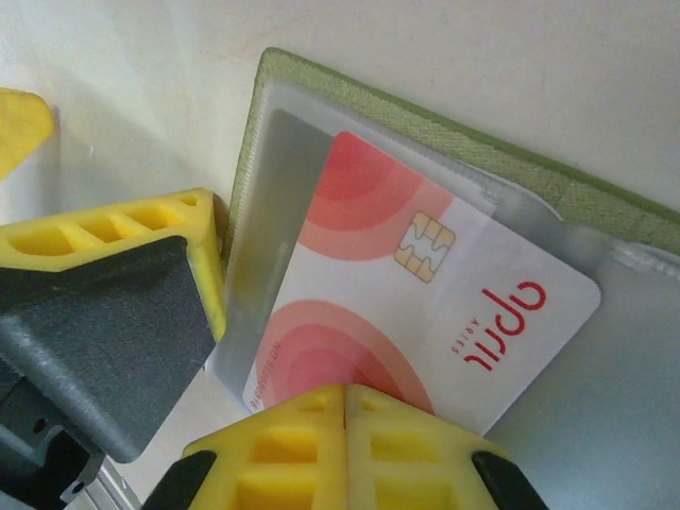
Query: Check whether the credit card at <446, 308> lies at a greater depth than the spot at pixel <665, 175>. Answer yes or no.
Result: yes
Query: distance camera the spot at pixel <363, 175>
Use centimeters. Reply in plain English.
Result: The camera is separated from the spot at pixel <363, 175> by 9.0 cm.
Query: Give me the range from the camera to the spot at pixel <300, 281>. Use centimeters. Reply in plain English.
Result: The camera is separated from the spot at pixel <300, 281> by 10.8 cm.
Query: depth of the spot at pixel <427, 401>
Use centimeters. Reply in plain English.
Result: Along the camera's viewing axis, the spot at pixel <427, 401> is 9.3 cm out.
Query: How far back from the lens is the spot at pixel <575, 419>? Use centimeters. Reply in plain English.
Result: In camera coordinates, the spot at pixel <575, 419> has a depth of 7.6 cm.
